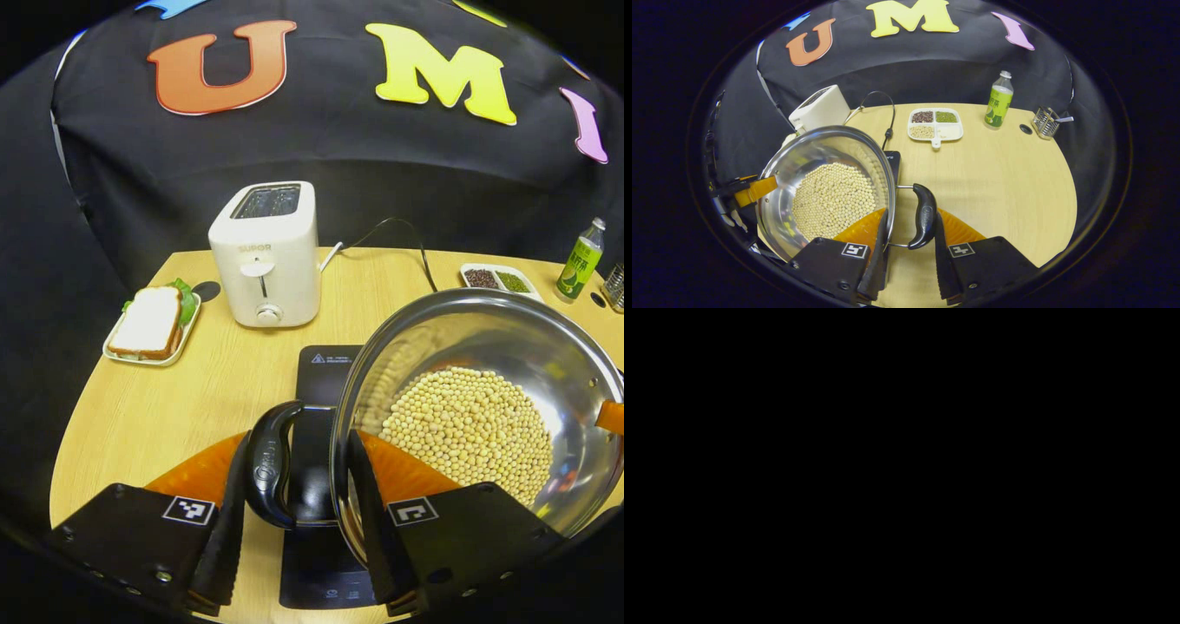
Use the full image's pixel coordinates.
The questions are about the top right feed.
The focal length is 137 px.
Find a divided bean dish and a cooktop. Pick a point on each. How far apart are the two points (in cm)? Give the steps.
Divided bean dish: pixel (935, 123), depth ≈ 38.2 cm
Cooktop: pixel (893, 160), depth ≈ 27.8 cm
Difference across the image ≈ 16.0 cm
Depth difference = 38.2 - 27.8 = 10.4 cm
Total distance = √(difference across the image² + depth difference²) = √(16.0² + 10.4²) = 19.1 cm
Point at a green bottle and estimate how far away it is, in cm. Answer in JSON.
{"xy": [997, 100], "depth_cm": 28.0}
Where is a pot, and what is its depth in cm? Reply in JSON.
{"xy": [815, 149], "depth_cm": 22.0}
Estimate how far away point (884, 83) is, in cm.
51.2
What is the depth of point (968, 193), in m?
0.264
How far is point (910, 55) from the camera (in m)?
0.395
